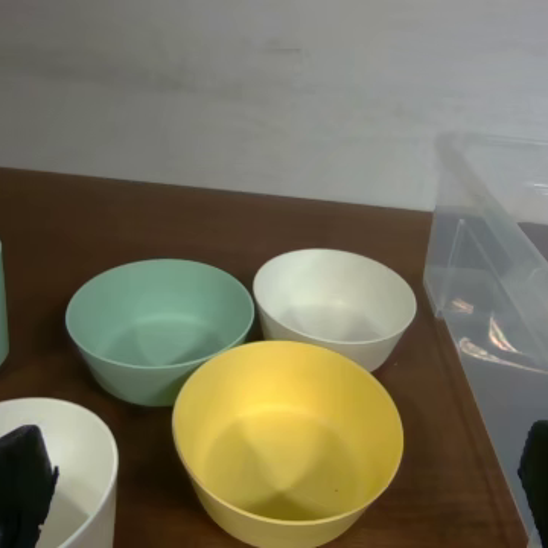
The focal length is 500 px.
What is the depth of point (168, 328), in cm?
37.4
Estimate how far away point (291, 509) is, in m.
0.26
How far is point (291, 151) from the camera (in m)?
0.59
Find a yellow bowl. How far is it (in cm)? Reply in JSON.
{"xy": [285, 416], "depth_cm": 30.7}
